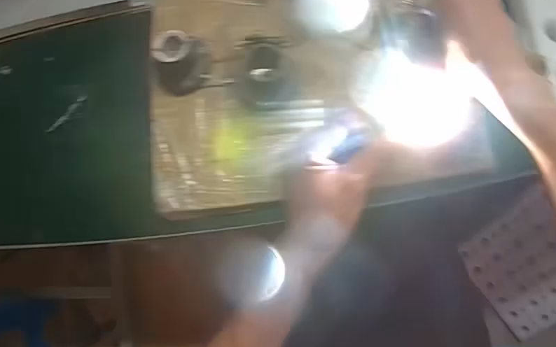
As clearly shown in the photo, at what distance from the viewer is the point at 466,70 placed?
420 millimetres

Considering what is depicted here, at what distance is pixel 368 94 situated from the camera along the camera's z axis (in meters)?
0.410

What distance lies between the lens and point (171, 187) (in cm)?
40.5

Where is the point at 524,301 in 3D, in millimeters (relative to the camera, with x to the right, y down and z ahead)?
(667, 376, 1017)

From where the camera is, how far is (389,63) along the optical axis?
40.9cm

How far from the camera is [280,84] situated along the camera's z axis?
411 millimetres

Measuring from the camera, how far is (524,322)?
40.70 inches

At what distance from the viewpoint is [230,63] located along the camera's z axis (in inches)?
16.26

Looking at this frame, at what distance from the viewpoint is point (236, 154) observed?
0.402 metres

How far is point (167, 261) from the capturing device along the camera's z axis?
966 mm
